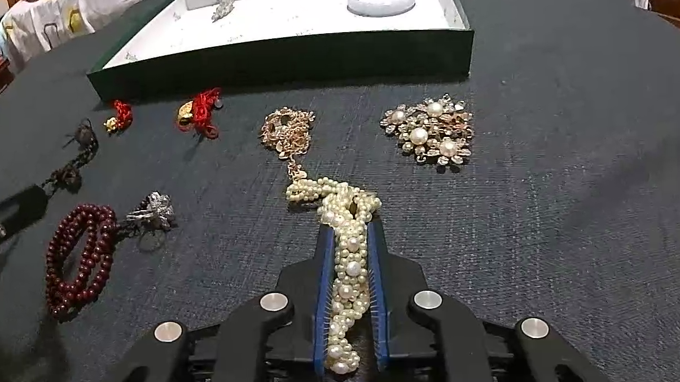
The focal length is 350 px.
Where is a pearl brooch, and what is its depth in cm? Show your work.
Location: (430, 129)
Opposite edges: (398, 143), (472, 128)
Size in pixels = sqrt((472 - 398)^2 + (143 - 128)^2) = 76 px
Actual size: about 4.2 cm
Distance = focal length * actual size / size in pixels = 350 * 4.2 / 76 = 19.3 cm
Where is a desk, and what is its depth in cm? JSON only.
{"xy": [601, 222], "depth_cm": 13.3}
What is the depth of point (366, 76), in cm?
23.5
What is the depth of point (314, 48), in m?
0.221
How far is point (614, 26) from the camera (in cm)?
28.4
